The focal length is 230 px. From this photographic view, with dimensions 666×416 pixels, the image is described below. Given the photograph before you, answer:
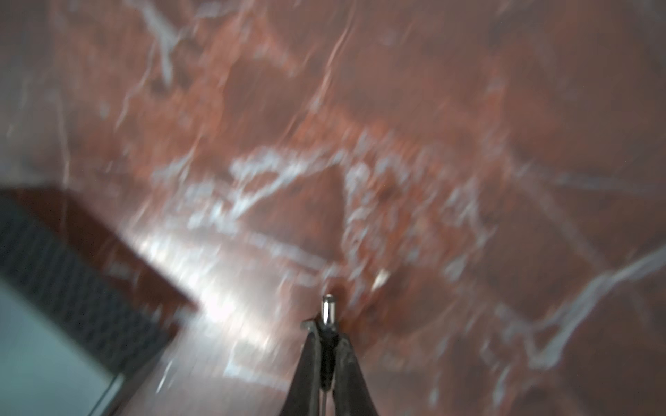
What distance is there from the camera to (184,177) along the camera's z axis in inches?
3.78

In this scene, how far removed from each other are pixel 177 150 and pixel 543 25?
0.141 m

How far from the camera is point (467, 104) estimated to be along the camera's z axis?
85 millimetres

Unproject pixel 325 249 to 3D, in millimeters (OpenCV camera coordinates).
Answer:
(0, 15, 95)

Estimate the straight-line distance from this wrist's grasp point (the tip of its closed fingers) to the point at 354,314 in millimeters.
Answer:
17

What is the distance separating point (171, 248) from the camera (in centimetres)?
10.0

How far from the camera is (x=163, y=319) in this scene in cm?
10.3

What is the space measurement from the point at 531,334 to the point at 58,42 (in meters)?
0.218

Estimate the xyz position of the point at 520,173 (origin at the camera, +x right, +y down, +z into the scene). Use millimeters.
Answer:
(72, -13, 86)

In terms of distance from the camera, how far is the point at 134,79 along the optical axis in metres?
0.093

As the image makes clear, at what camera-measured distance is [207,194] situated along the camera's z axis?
0.315ft

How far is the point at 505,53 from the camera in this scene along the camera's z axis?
83 millimetres

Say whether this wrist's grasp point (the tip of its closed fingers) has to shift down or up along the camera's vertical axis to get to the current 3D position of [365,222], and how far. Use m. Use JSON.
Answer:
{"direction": "up", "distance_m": 0.046}

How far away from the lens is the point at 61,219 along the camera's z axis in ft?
0.335

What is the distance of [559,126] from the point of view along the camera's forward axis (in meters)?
0.084

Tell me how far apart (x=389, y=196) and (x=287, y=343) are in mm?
71

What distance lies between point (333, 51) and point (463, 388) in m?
0.135

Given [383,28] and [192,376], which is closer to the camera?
[383,28]

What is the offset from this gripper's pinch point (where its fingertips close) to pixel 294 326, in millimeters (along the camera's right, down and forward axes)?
(-12, -4, 5)

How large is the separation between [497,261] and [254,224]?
96 mm

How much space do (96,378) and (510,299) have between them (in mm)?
151

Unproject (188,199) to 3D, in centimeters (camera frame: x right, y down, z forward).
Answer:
(-5.6, -0.4, 9.7)

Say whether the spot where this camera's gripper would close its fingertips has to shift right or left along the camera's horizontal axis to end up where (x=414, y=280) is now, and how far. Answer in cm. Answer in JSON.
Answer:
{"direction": "right", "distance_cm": 3.6}
